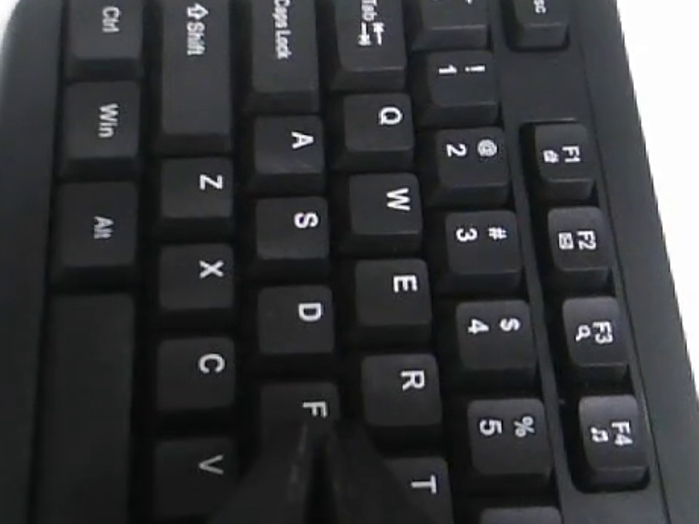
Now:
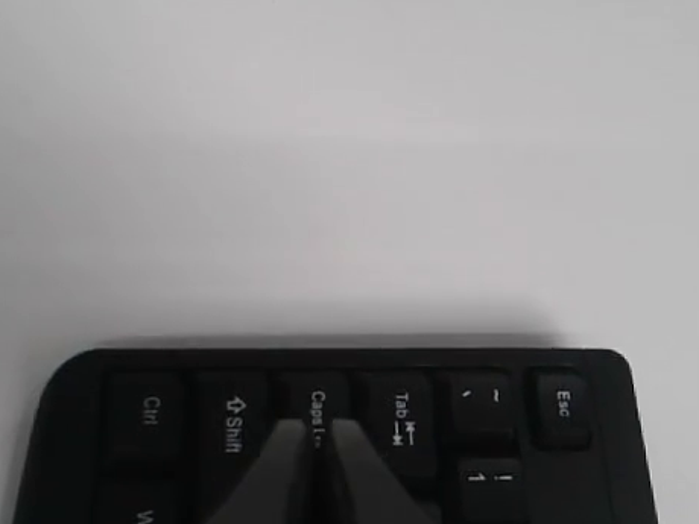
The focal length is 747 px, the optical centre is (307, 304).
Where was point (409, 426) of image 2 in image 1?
[377, 27]
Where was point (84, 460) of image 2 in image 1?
[46, 71]
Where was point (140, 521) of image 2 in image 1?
[103, 115]
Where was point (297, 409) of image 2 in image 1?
[259, 18]
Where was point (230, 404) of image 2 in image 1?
[190, 11]
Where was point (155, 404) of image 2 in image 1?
[115, 14]
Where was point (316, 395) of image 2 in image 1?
[280, 1]
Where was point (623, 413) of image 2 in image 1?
[604, 16]
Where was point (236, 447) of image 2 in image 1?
[198, 49]
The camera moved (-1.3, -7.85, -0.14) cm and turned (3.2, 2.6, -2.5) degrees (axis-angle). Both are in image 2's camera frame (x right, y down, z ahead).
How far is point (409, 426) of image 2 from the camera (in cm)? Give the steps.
Same point in image 1: (377, 27)
Lens distortion: small
Without the rotation = (377, 27) rotated by (-3.2, -2.6, 2.5) degrees = (353, 77)
Shift in y = 77 − 426 = -349 px
Pixels from centre = 77 − 304 = -227 px
Depth = (focal length × move down − pixels from centre × move ahead) / shift = (747 × (-7.85) − (-227) × (-0.14)) / (-349) = (-5863.95 − 31.78) / (-349) = -5895.73 / (-349) = 16.9 cm
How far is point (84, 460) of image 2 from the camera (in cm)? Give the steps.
Same point in image 1: (46, 71)
Lens distortion: small
Without the rotation = (46, 71) rotated by (-3.2, -2.6, 2.5) degrees = (22, 101)
Shift in y = 101 − 460 = -359 px
Pixels from centre = 101 − 304 = -203 px
Depth = (focal length × move down − pixels from centre × move ahead) / shift = (747 × (-7.85) − (-203) × (-0.14)) / (-359) = (-5863.95 − 28.42) / (-359) = -5892.37 / (-359) = 16.4 cm
